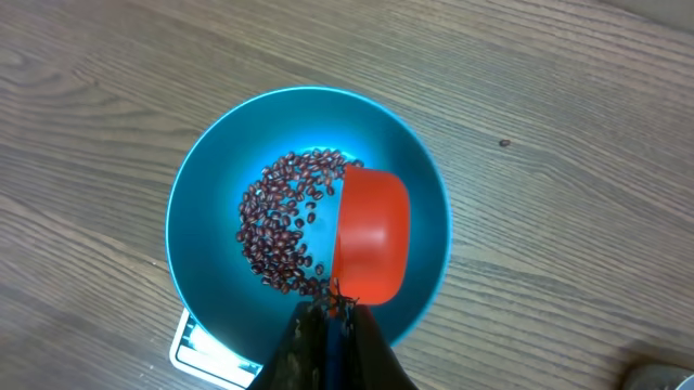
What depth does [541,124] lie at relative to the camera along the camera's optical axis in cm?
30.8

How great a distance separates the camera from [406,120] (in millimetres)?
310

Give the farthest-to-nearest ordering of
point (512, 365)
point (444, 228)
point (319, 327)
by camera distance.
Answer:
point (512, 365), point (444, 228), point (319, 327)

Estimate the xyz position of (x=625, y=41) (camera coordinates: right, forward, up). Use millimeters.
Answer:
(252, 313, 136)

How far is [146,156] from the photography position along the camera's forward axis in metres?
0.313

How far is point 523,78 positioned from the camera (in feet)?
1.023

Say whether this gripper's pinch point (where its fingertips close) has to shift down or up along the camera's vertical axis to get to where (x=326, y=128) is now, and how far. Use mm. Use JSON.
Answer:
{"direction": "up", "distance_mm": 81}

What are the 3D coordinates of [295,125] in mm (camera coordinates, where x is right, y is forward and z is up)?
(-34, 243, 47)

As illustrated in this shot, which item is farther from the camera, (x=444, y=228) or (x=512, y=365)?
(x=512, y=365)

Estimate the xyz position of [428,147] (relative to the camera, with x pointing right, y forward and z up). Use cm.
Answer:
(7.4, 30.8, 4.0)

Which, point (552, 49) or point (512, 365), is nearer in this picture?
point (512, 365)

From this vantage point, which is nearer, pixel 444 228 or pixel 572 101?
pixel 444 228

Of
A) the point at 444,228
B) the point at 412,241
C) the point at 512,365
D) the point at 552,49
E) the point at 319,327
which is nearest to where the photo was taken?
the point at 319,327

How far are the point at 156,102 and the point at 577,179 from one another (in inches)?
14.93

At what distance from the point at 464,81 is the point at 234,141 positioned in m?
0.208

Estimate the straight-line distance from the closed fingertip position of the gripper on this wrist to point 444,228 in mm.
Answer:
123

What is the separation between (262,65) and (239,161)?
0.119 meters

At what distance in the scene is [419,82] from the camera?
0.314m

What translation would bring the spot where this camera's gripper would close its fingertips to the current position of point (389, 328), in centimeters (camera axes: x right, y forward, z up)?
(2.7, 11.2, -4.5)

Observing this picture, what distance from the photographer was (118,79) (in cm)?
32.1

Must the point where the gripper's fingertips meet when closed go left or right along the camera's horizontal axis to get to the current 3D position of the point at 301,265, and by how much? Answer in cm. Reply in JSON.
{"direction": "left", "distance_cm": 3.1}

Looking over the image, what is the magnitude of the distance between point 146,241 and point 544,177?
35.1cm

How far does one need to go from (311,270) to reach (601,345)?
24.9 centimetres

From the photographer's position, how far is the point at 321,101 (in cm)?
21.8

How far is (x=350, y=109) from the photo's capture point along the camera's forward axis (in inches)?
8.67

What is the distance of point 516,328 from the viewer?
0.957 feet

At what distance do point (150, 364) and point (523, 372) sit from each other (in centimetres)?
31.3
